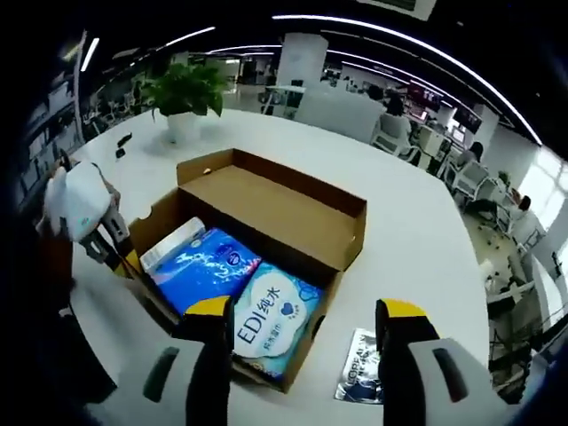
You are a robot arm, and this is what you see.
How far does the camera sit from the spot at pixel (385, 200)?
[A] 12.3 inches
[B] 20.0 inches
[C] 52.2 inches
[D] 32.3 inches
[B]
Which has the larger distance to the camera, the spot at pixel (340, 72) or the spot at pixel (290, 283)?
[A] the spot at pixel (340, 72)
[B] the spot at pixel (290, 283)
[A]
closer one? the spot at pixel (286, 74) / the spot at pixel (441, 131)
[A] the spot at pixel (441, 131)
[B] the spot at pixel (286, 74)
[A]
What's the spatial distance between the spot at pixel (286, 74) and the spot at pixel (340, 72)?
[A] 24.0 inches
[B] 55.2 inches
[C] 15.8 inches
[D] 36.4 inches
[B]
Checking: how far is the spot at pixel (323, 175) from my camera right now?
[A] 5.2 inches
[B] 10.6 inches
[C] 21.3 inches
[C]
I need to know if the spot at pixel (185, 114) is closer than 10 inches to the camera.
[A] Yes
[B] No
[B]
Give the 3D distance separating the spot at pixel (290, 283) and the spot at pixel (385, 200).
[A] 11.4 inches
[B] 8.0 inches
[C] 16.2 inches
[C]
